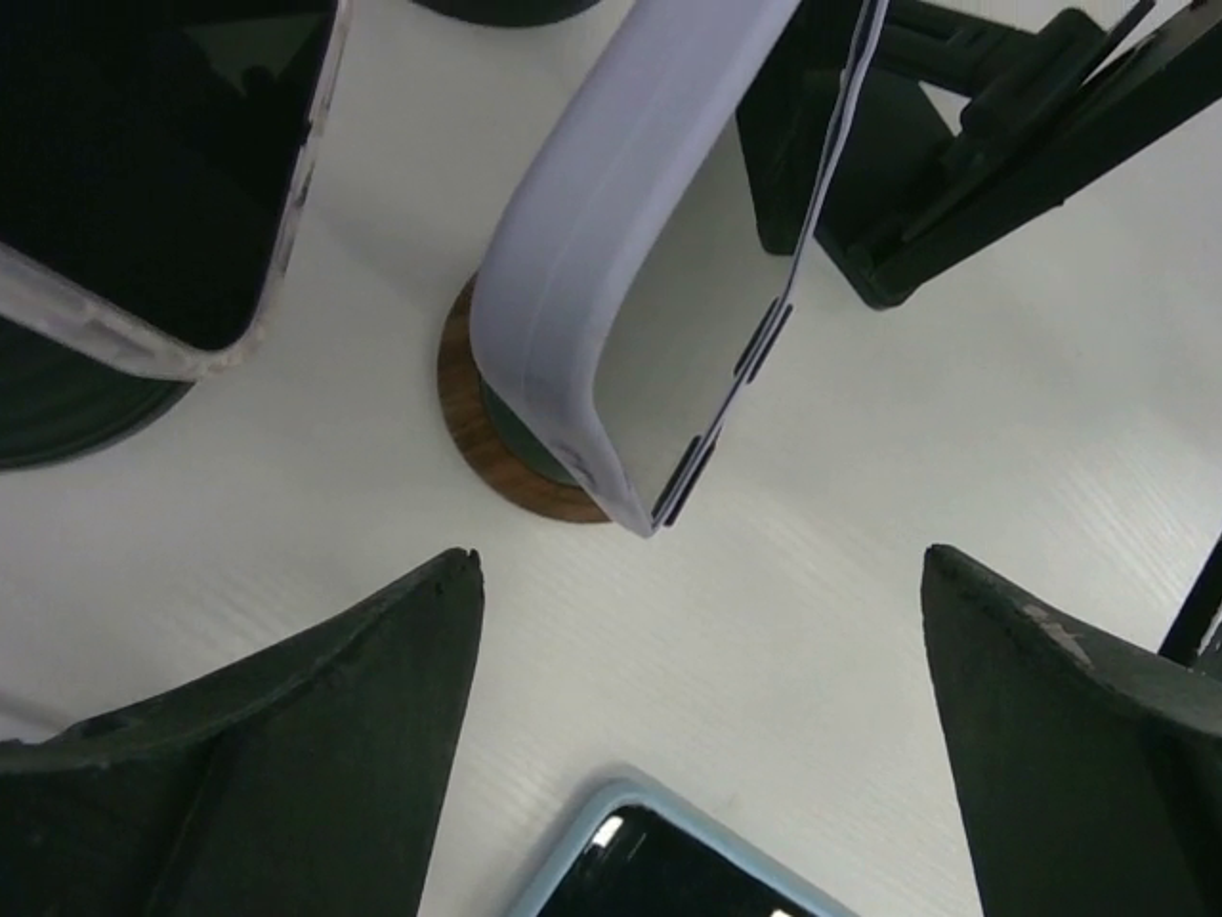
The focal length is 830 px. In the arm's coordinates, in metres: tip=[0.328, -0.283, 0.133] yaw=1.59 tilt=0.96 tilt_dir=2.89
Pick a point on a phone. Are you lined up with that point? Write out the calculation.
Phone: pixel (644, 858)
Spot straight below the gripper: (567, 528)
Error right in the picture ≈ 0.023 m
Error up in the picture ≈ -0.106 m
Picture right, in the arm's axes = (cos(yaw), sin(yaw)) = (cos(1.59), sin(1.59)) = (-0.019, 1.000)
Picture up, in the arm's axes = (-sin(yaw), cos(yaw)) = (-1.000, -0.019)
Move = error right × picture right + error up × picture up = 0.023 × (-0.019, 1.000) + (-0.106) × (-1.000, -0.019) = (0.106, 0.025) m
Target = tip + move = (0.328, -0.283) + (0.106, 0.025) = (0.434, -0.258) m
Length of the move = √(0.106² + 0.025²) = 0.109 m
Lined up (within 0.02 m)? 0.109 ≥ 0.02, so no
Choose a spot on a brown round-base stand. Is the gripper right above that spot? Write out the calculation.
Brown round-base stand: pixel (558, 501)
Spot straight below the gripper: (567, 528)
Error right in the picture ≈ -0.004 m
Error up in the picture ≈ 0.009 m
Picture right, in the arm's axes = (cos(yaw), sin(yaw)) = (cos(1.59), sin(1.59)) = (-0.019, 1.000)
Picture up, in the arm's axes = (-sin(yaw), cos(yaw)) = (-1.000, -0.019)
Move = error right × picture right + error up × picture up = -0.004 × (-0.019, 1.000) + 0.009 × (-1.000, -0.019) = (-0.009, -0.004) m
Target = tip + move = (0.328, -0.283) + (-0.009, -0.004) = (0.319, -0.287) m
Length of the move = √((-0.009)² + (-0.004)²) = 0.010 m
Lined up (within 0.02 m)? 0.010 < 0.02, so yes
